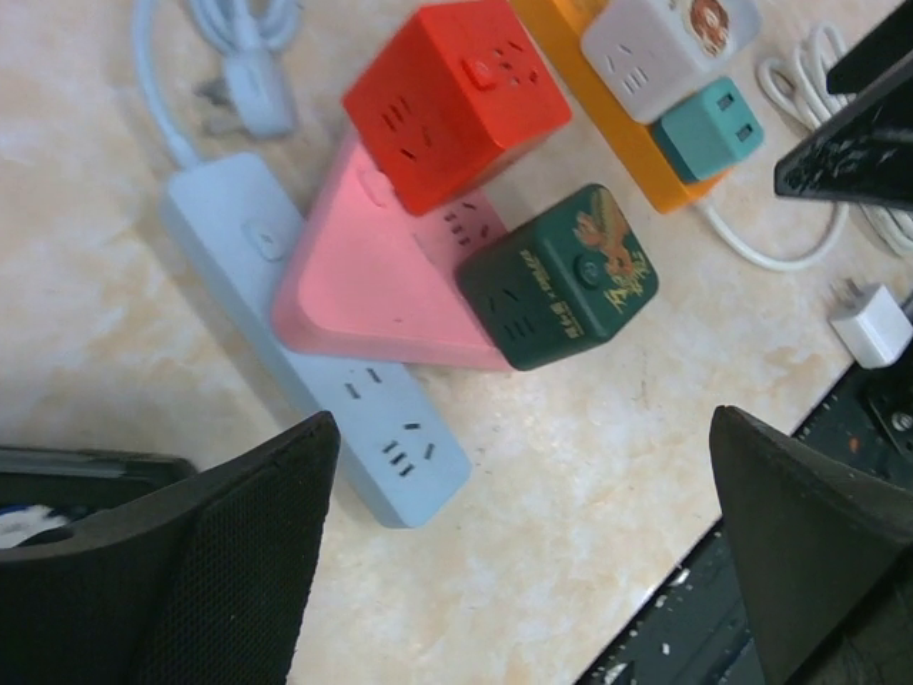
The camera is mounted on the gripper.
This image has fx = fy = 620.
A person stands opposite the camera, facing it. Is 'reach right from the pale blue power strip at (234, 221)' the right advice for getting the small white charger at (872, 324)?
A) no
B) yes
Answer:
A
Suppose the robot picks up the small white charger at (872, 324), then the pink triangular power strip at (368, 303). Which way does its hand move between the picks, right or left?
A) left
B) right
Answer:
A
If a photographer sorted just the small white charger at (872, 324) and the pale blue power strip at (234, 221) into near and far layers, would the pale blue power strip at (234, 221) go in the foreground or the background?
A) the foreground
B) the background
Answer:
A
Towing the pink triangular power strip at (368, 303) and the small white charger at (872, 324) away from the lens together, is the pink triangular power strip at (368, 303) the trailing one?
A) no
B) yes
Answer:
B
